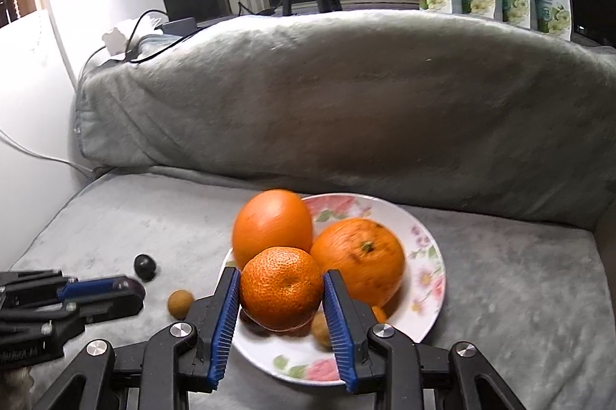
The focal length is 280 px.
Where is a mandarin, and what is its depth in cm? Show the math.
Position in the image: (282, 287)
Edge pixels: (281, 246), (281, 331)
Size in the image = 331 - 246 = 85 px
Real size ~ 3.6 cm
Distance = focal length * real size / size in the image = 280 * 3.6 / 85 = 11.9 cm
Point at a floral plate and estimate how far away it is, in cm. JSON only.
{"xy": [428, 282], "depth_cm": 18.7}
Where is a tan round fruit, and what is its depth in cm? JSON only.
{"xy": [180, 303], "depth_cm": 23.0}
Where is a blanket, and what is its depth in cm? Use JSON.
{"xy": [507, 305], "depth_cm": 17.0}
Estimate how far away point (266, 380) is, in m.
0.180
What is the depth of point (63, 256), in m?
0.338
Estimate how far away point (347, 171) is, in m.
0.295
